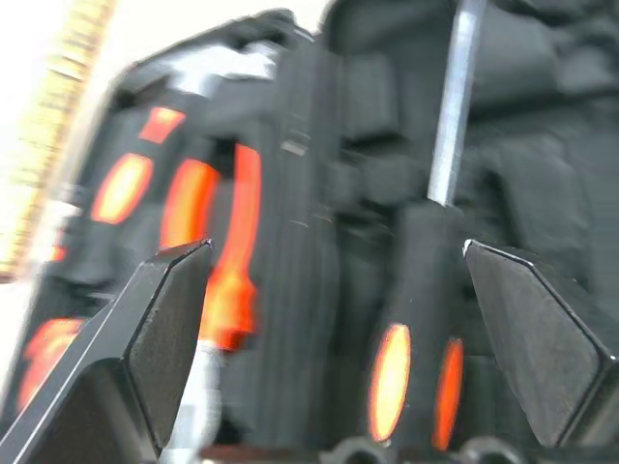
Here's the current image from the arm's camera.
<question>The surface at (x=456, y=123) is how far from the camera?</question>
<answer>146 mm</answer>
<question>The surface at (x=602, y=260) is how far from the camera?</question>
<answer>120 mm</answer>
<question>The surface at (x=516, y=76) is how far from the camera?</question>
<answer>144 mm</answer>
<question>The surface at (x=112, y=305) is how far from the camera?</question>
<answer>66 mm</answer>
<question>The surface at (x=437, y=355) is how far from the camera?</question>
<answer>110 mm</answer>
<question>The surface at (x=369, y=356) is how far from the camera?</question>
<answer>123 mm</answer>
